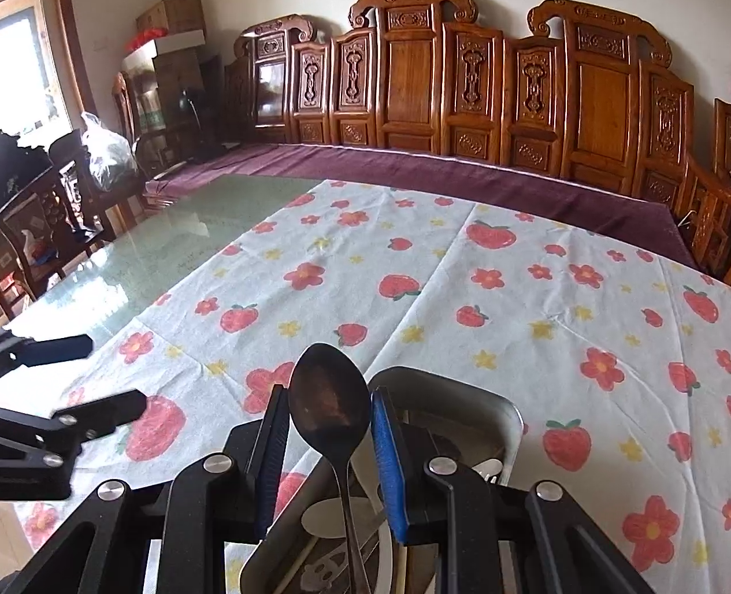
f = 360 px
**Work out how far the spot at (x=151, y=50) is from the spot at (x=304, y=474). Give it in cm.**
195.5 cm

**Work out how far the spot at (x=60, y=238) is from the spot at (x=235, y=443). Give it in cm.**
123.7 cm

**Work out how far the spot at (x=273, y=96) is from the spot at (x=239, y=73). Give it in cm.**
28.4 cm

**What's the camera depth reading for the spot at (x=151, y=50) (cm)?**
121.6 cm

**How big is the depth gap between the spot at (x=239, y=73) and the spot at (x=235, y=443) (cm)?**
141.0 cm

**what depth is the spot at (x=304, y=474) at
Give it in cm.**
25.9 cm

